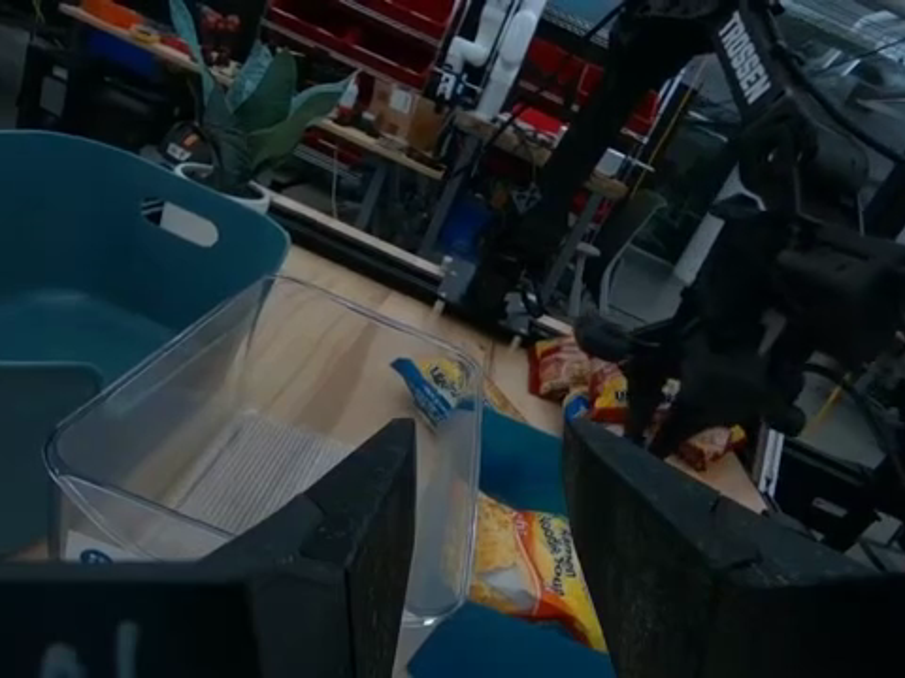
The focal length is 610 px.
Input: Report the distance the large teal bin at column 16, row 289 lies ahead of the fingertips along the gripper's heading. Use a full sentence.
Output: Along where the gripper points, the separation between its tips and the large teal bin at column 16, row 289 is 0.315 m.
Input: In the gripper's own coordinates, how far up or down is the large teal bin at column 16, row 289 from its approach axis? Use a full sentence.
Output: The up/down offset of the large teal bin at column 16, row 289 from the tool axis, in the tool frame, is 0.052 m down.
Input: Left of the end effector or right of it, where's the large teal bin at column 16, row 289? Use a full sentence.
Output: With respect to the fingers, the large teal bin at column 16, row 289 is located on the left.
